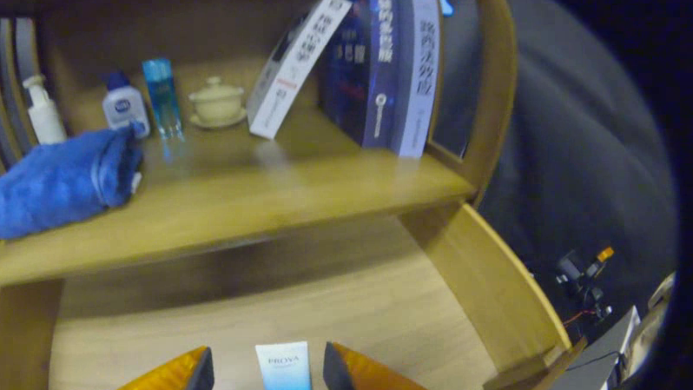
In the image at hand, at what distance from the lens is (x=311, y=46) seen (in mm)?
297

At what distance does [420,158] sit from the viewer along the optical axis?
34.7 centimetres

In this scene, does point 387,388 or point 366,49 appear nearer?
point 387,388

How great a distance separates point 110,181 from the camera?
183 mm

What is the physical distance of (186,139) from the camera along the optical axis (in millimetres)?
349

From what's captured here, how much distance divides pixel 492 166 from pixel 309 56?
0.804 ft

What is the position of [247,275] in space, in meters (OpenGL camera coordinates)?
(-0.110, -0.104, -0.294)

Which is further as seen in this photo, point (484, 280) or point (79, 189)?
point (484, 280)

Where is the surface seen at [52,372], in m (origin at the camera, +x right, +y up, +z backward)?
(-0.306, -0.209, -0.114)

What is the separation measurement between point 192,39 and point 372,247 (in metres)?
0.459

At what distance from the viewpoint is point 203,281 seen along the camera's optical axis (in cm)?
27.6

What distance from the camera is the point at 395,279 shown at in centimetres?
32.2

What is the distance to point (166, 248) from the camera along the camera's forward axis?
16.8 cm

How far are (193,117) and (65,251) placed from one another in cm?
29.4

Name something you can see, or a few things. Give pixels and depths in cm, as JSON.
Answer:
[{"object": "countertop", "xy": [246, 198], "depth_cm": 23.2}, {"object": "open drawer", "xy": [471, 286], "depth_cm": 28.6}]

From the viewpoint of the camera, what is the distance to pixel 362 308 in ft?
0.922

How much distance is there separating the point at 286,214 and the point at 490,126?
234 millimetres
